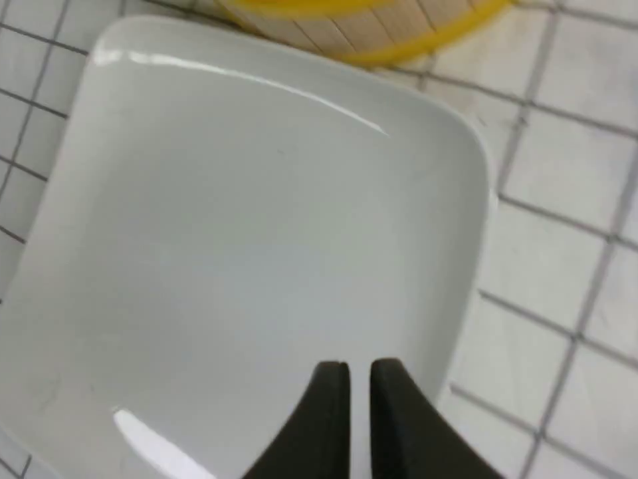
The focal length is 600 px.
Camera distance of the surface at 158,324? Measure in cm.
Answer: 32.2 centimeters.
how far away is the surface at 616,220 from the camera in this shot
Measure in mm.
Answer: 248 millimeters.
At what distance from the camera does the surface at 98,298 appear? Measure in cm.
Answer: 34.0 centimeters.
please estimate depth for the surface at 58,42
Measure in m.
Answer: 0.390 meters.
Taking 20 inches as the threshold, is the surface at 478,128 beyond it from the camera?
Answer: No.
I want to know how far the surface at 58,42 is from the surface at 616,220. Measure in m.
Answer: 0.343 meters.
